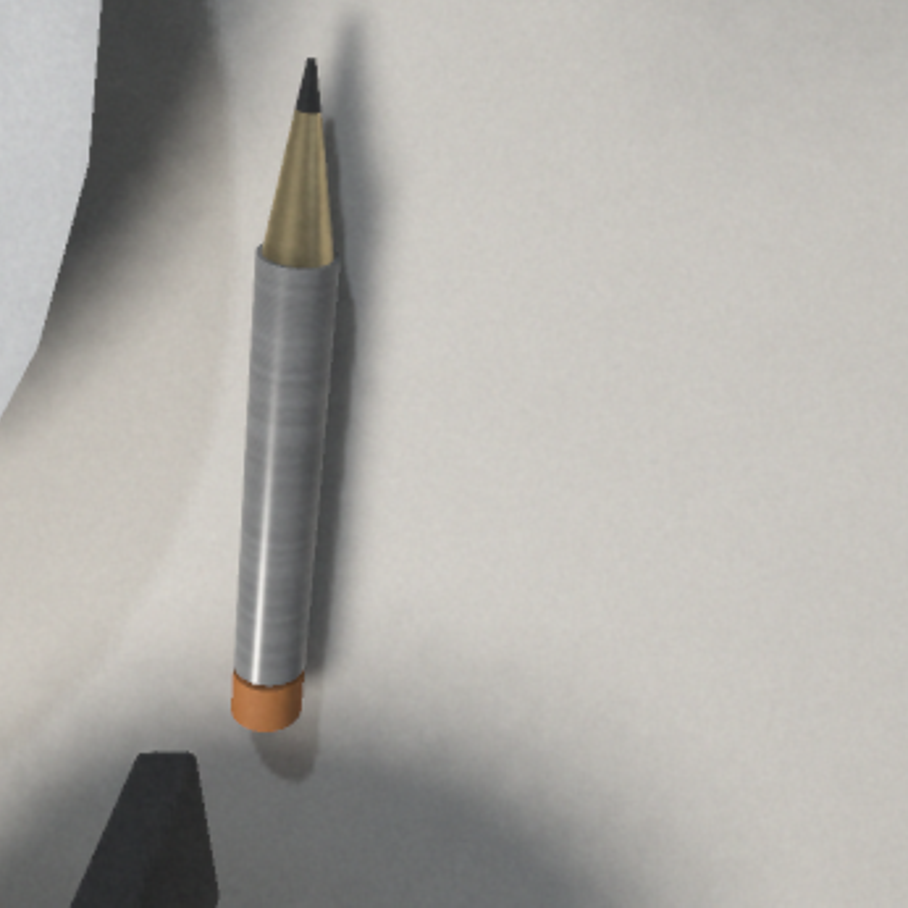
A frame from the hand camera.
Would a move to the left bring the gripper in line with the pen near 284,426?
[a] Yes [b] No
[a] Yes

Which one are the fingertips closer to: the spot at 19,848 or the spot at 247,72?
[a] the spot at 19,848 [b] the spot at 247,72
[b] the spot at 247,72

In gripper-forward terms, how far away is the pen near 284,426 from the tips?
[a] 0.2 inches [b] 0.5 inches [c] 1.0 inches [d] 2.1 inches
[d] 2.1 inches

